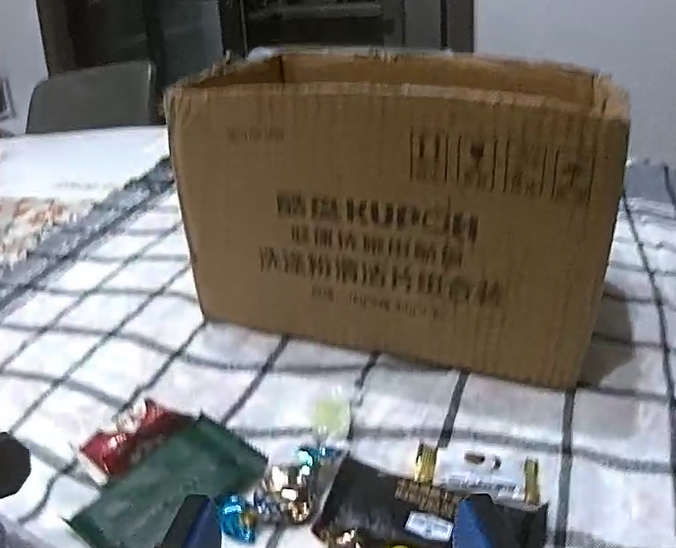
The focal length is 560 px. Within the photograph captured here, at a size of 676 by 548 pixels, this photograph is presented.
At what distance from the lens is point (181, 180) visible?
301mm

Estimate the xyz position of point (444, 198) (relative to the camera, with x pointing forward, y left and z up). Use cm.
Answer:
(24.9, -4.8, 3.5)

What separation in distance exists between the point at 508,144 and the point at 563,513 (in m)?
0.161

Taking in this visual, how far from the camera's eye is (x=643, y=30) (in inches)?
44.35

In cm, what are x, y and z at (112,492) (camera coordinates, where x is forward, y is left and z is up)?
(22.4, 10.4, -9.7)

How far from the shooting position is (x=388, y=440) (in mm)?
258

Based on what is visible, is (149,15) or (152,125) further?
(149,15)

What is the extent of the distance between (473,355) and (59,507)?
0.226 m

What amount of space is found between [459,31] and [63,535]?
1.414m

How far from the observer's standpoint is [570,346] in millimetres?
261

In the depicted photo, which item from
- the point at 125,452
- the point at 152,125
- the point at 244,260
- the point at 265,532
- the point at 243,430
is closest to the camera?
the point at 265,532

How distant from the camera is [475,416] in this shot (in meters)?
0.269

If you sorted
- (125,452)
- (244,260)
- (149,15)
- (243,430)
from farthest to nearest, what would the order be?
1. (149,15)
2. (244,260)
3. (243,430)
4. (125,452)

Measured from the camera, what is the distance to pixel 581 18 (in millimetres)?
1179

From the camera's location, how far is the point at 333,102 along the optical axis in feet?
0.806

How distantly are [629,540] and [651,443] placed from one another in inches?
2.51

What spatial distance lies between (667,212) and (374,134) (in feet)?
1.306

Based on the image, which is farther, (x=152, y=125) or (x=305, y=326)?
(x=152, y=125)

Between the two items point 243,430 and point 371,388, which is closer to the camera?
point 243,430

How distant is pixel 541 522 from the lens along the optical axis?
0.657 feet

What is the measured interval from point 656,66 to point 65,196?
1.310m

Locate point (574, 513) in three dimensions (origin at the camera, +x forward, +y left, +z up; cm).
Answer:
(21.1, -10.4, -10.1)

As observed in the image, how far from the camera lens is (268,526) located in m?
0.219
